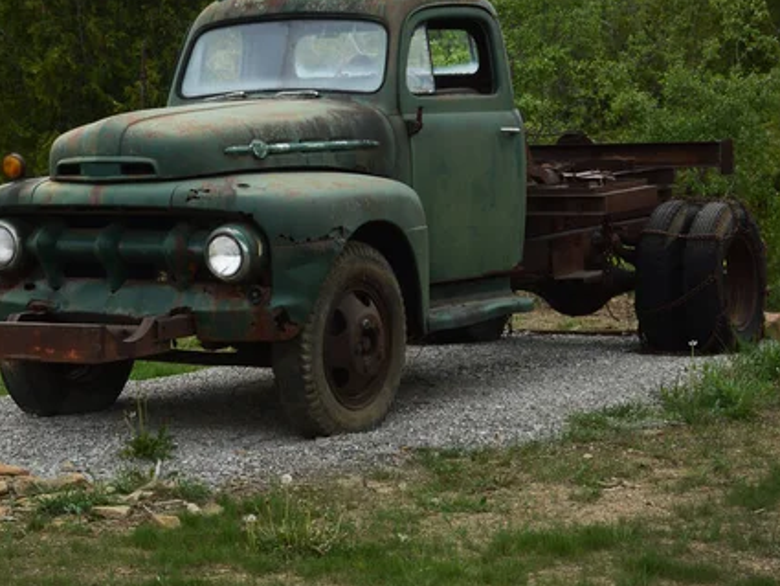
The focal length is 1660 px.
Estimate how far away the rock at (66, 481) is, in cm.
710.2
